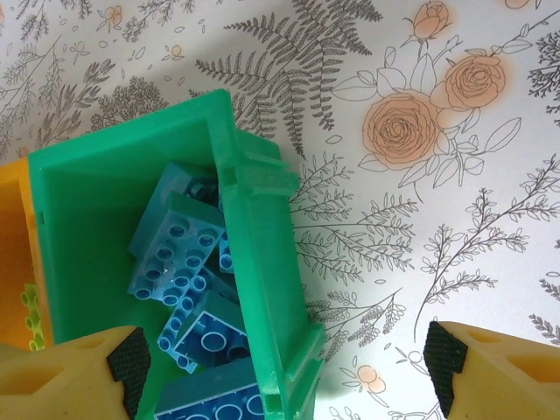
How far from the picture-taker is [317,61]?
19.8 centimetres

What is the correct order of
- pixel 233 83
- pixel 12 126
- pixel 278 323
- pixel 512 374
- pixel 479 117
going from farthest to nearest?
pixel 12 126 > pixel 233 83 > pixel 479 117 > pixel 278 323 > pixel 512 374

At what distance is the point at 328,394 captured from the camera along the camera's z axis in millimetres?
203

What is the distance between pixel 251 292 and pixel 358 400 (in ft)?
0.381

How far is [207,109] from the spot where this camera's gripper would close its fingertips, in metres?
0.092

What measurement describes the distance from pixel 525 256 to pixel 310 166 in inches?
4.68

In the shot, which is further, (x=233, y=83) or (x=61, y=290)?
(x=233, y=83)

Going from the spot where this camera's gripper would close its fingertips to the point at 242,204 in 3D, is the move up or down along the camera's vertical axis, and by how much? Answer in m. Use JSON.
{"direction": "up", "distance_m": 0.038}

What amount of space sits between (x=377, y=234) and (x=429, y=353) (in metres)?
0.100

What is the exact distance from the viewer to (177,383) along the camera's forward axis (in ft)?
0.570

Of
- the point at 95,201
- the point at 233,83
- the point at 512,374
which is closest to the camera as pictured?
the point at 512,374

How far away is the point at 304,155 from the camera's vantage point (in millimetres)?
203

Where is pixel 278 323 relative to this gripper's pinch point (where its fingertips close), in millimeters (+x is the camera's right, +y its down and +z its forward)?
(-3, 14, 55)

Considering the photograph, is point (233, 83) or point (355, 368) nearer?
point (355, 368)

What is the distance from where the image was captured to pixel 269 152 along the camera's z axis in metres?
0.194

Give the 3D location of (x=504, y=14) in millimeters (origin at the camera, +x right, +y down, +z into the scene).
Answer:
(108, -95, 164)

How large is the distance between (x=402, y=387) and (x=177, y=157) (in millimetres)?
176

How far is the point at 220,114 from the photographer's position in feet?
0.440

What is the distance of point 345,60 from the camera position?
0.192 m

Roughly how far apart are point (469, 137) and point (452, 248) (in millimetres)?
57

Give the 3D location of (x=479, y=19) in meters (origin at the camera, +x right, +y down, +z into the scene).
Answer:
(0.098, -0.094, 0.168)

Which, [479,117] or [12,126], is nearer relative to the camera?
[479,117]

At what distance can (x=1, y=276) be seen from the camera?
243 mm

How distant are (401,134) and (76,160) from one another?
0.546ft

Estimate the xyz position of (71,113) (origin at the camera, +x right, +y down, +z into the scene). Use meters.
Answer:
(-0.171, -0.078, 0.273)

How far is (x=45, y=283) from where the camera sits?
0.561ft

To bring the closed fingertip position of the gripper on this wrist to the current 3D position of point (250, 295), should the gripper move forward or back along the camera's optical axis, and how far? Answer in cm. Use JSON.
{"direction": "forward", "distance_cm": 3.9}
